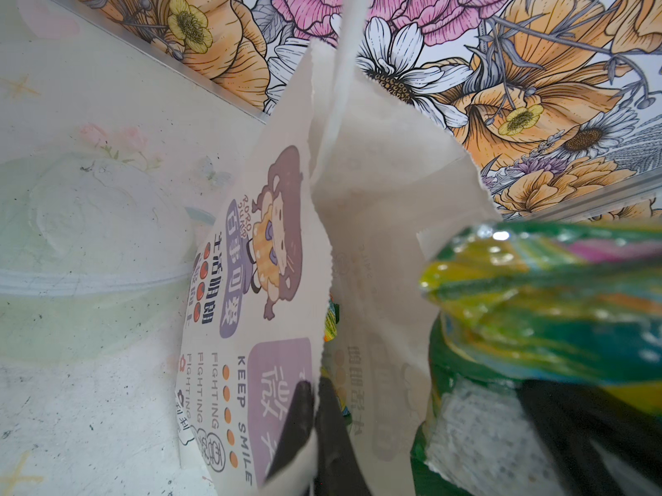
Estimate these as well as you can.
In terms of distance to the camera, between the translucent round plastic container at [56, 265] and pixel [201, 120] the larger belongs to pixel [201, 120].
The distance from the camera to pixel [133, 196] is 0.295 meters.
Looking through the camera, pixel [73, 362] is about 0.229 meters away.
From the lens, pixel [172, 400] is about 0.267 meters away.
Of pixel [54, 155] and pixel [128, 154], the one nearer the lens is pixel [54, 155].
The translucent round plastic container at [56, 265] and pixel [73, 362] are 0.082 meters apart.
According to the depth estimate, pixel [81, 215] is 0.260 meters from the camera.
